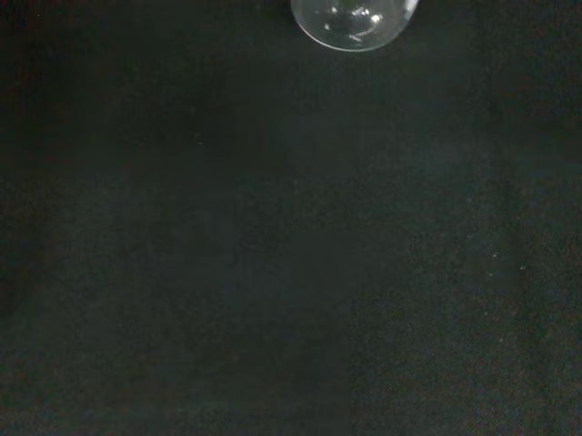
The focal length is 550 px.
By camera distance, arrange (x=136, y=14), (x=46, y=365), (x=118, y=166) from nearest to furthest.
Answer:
(x=46, y=365) < (x=118, y=166) < (x=136, y=14)

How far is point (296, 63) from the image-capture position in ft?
0.713

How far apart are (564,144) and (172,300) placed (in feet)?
0.506

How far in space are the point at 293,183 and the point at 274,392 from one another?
0.072 m

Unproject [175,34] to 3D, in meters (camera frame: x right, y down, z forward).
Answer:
(-0.046, -0.072, 0.219)

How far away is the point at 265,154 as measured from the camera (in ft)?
0.664

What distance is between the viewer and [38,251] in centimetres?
18.5

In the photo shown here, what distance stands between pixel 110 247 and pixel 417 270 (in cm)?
10.4

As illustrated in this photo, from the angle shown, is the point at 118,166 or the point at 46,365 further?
the point at 118,166

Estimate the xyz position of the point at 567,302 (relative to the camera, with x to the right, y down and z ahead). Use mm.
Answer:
(92, 28, 189)

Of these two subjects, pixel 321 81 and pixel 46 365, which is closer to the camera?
pixel 46 365

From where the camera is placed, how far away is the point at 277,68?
0.216 metres

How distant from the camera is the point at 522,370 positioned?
0.590 ft

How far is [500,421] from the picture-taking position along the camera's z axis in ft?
0.570

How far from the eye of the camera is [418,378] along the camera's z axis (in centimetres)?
17.7

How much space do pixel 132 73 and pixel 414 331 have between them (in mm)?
140

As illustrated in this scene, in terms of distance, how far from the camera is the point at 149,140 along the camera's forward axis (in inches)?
7.94

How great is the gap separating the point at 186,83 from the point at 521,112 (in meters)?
0.128

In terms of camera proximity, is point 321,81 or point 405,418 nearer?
point 405,418

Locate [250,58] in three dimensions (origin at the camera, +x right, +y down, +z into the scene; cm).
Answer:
(-1.7, -6.3, 21.7)

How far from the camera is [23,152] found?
0.198 meters

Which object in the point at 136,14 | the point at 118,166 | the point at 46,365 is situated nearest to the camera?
the point at 46,365

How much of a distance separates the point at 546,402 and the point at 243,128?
0.452 ft
